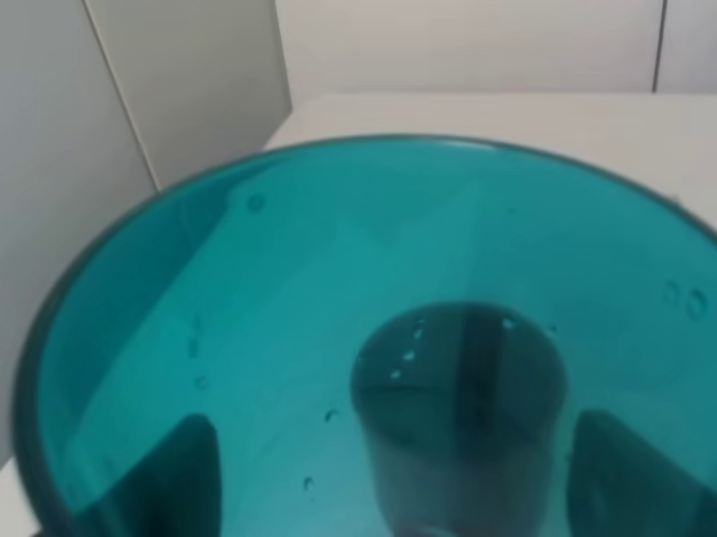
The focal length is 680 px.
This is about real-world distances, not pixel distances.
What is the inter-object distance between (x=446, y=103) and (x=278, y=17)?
208 mm

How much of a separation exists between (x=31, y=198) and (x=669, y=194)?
1.422ft

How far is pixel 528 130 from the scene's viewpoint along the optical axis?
0.57 m

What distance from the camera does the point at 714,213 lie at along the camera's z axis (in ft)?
1.48

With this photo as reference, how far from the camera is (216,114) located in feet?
2.08

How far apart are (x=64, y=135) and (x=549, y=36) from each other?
0.43m

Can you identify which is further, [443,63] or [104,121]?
[443,63]

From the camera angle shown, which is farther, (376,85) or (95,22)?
(376,85)

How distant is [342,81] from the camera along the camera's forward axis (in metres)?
0.73

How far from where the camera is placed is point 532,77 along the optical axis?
0.66 meters

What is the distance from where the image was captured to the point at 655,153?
52.0 centimetres

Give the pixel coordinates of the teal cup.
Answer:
[337, 303]

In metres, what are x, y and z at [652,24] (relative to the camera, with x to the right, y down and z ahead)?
(0.257, -0.210, 0.598)

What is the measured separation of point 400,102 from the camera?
652mm

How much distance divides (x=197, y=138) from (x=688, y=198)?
0.40m

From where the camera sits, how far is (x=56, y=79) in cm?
46.6

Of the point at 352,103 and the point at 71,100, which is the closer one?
the point at 71,100

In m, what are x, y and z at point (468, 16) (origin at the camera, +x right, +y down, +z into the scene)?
(0.105, -0.235, 0.646)
